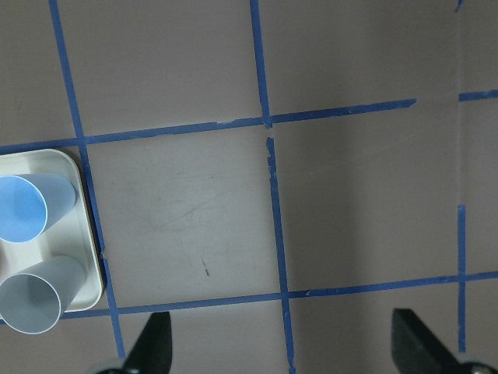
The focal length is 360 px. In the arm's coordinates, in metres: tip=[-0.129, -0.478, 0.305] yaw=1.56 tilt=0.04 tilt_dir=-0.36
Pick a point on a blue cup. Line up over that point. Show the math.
Blue cup: pixel (32, 209)
Spot straight below the gripper: (265, 196)
Error right in the picture ~ -0.296 m
Error up in the picture ~ -0.006 m
Picture right, in the arm's axes = (cos(yaw), sin(yaw)) = (cos(1.56), sin(1.56)) = (0.011, 1.000)
Picture up, in the arm's axes = (-sin(yaw), cos(yaw)) = (-1.000, 0.011)
Move = error right * picture right + error up * picture up = -0.296 * (0.011, 1.000) + (-0.006) * (-1.000, 0.011) = (0.003, -0.296) m
Goal = tip + move = (-0.129, -0.478) + (0.003, -0.296) = (-0.126, -0.774) m
Length of the move = sqrt(0.003**2 + (-0.296)**2) = 0.296 m
Lined up before the move (within 0.02 m)? 0.296 >= 0.02, so no
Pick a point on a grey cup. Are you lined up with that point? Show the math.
Grey cup: pixel (35, 298)
Spot straight below the gripper: (265, 196)
Error right in the picture ~ -0.300 m
Error up in the picture ~ -0.121 m
Picture right, in the arm's axes = (cos(yaw), sin(yaw)) = (cos(1.56), sin(1.56)) = (0.011, 1.000)
Picture up, in the arm's axes = (-sin(yaw), cos(yaw)) = (-1.000, 0.011)
Move = error right * picture right + error up * picture up = -0.300 * (0.011, 1.000) + (-0.121) * (-1.000, 0.011) = (0.118, -0.301) m
Goal = tip + move = (-0.129, -0.478) + (0.118, -0.301) = (-0.011, -0.779) m
Length of the move = sqrt(0.118**2 + (-0.301)**2) = 0.323 m
Lined up (within 0.02 m)? 0.323 >= 0.02, so no
